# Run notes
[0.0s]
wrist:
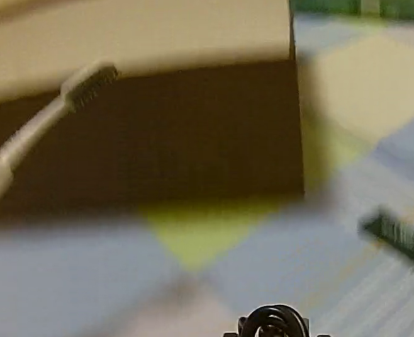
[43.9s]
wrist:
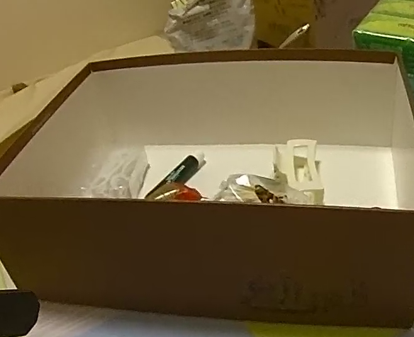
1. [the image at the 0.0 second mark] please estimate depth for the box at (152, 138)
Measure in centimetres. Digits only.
31.0
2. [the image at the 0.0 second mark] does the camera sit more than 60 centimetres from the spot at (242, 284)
no
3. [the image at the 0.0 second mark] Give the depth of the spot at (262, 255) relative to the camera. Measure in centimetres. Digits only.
29.5
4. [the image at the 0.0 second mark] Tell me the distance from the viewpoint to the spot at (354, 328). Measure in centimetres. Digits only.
24.1
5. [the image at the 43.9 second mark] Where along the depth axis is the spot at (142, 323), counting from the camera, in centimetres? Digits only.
35.7
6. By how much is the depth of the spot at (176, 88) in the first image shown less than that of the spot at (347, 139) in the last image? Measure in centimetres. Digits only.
21.9
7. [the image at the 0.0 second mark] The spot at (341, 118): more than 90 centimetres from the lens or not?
no
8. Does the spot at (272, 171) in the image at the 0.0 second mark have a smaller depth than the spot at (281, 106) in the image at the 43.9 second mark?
yes
